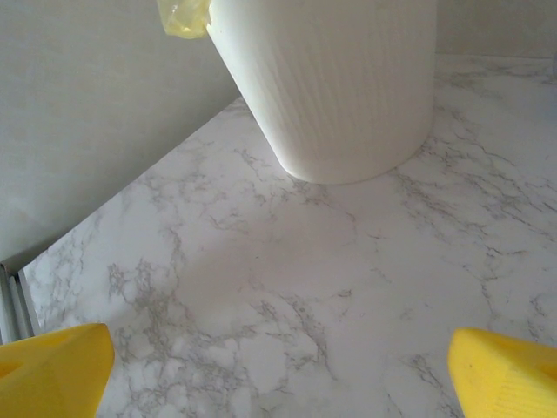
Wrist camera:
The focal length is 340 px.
Measure the spot at x=530, y=255 to the spot at x=317, y=366, straight line.
[A] 0.206 meters
[B] 0.347 meters
-> A
Estimate how far from the lens the spot at x=57, y=84 is.
[A] 0.864 meters
[B] 0.557 meters
-> B
Which is farther away in this picture, the spot at x=530, y=255 or the spot at x=349, y=110?
[A] the spot at x=530, y=255
[B] the spot at x=349, y=110
-> B
i need the depth for the spot at x=365, y=246
[A] 0.169 meters
[B] 0.080 meters
[C] 0.751 meters
[D] 0.356 meters
-> D
how far between the spot at x=472, y=99 and the spot at x=349, y=110
[A] 0.023 meters
[B] 0.049 meters
[C] 0.216 meters
[D] 0.102 meters
-> C
Which one's further back, the spot at x=40, y=24 or the spot at x=317, y=366?
[A] the spot at x=40, y=24
[B] the spot at x=317, y=366
-> A
distance from camera to the spot at x=472, y=99?
[A] 0.724 meters
[B] 0.449 meters
-> B
Can you measure the spot at x=40, y=24 to the spot at x=365, y=246?
[A] 0.577 meters
[B] 1.218 meters
[C] 2.569 meters
-> A
